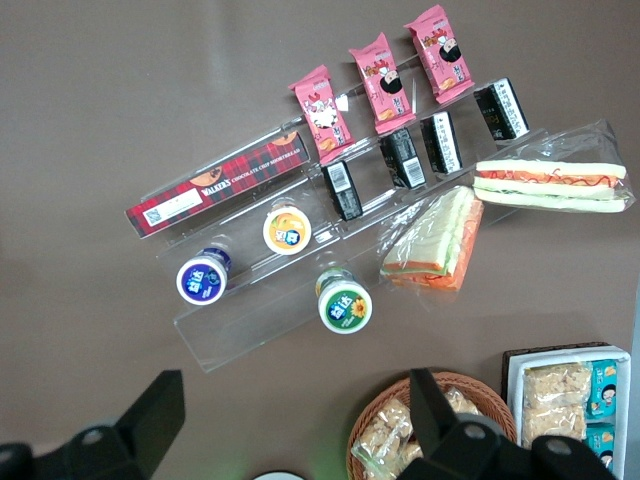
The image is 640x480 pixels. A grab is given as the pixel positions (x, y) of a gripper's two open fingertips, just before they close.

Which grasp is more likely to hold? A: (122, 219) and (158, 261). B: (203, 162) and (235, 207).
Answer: B

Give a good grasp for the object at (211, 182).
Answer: [[211, 163], [232, 206]]

